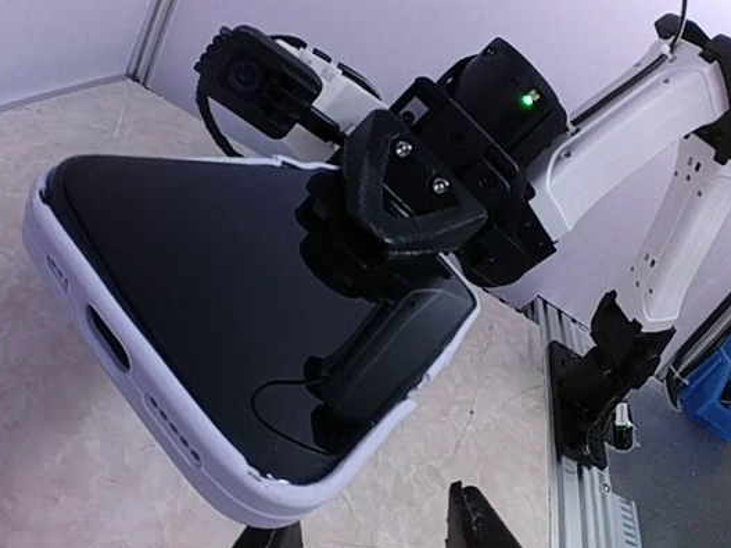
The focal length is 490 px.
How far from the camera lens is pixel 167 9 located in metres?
0.642

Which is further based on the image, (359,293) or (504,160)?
(504,160)

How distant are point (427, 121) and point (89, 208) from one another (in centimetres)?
16.5

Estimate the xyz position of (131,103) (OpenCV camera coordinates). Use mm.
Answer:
(-319, -230, 587)

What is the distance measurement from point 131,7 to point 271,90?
0.573 m

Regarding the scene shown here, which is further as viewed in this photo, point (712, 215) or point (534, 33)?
point (534, 33)

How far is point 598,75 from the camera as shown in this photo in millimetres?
551

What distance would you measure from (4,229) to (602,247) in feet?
2.406

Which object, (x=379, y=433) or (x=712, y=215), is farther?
(x=712, y=215)

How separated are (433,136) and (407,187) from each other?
3.1cm

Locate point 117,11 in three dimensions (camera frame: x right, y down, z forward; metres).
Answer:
(-0.353, -0.370, 0.565)

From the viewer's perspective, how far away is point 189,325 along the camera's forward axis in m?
0.070

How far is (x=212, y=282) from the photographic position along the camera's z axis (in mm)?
81

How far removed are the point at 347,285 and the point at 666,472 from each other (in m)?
0.609

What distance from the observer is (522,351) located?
1.904 ft

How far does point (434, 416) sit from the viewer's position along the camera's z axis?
41.9 centimetres

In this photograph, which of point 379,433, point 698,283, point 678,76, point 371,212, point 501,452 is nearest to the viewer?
point 379,433

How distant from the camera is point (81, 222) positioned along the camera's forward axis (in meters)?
0.067

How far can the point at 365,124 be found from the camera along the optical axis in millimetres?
191

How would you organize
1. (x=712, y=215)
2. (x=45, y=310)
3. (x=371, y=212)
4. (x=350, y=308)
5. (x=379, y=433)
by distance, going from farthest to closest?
(x=712, y=215) → (x=45, y=310) → (x=371, y=212) → (x=350, y=308) → (x=379, y=433)

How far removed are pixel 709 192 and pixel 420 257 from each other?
0.320m

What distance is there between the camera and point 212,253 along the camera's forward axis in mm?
87

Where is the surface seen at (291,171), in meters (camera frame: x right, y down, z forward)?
(-0.022, -0.031, 0.145)
